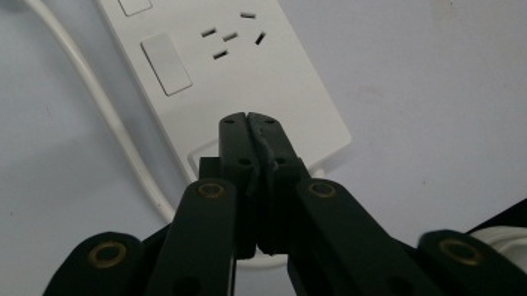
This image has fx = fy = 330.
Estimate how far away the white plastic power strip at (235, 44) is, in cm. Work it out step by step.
Real size ~ 8.4 cm
Opposite edges: (142, 92), (286, 19)
Size in pixels = sqrt((286 - 142)**2 + (92 - 19)**2) = 161 px
Depth = focal length * real size / size in pixels = 330 * 8.4 / 161 = 17.2 cm
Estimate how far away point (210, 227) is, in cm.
6.2
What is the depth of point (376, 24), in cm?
21.1
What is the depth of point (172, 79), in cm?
15.5
